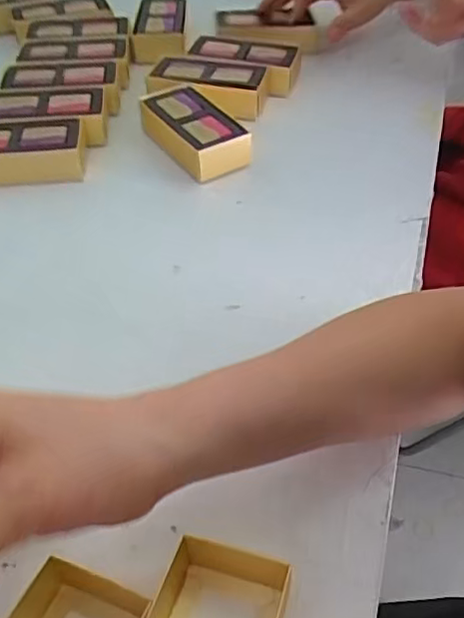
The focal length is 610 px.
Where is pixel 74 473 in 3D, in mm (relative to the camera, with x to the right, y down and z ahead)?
(-53, 56, 203)

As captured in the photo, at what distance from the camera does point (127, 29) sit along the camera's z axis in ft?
2.312

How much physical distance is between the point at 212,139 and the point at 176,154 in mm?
45

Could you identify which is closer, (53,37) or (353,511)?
(353,511)

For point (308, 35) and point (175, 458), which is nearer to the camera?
point (175, 458)

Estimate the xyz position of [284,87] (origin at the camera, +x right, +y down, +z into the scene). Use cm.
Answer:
(5.4, -22.3, 65.3)

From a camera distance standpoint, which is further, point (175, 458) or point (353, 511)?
point (353, 511)

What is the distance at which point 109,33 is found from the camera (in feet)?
2.287

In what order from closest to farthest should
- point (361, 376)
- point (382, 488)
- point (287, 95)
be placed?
point (361, 376) → point (382, 488) → point (287, 95)

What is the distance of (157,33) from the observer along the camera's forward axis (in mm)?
687

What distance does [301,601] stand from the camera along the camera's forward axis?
11.36 inches

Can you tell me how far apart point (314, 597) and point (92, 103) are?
474 millimetres

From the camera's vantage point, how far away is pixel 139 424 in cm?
22.3

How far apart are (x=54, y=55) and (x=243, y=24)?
20.5 centimetres

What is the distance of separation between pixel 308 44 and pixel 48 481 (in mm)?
638

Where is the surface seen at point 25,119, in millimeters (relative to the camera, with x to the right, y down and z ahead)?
(-183, -166, 568)

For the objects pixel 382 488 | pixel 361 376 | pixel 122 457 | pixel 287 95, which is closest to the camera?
pixel 122 457

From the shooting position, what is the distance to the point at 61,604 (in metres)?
0.285

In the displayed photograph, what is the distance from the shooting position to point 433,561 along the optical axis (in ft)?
3.348

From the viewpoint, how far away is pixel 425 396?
318 millimetres

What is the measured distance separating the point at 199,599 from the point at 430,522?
0.888m

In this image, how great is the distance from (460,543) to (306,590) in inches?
34.66

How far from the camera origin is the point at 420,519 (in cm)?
106.1
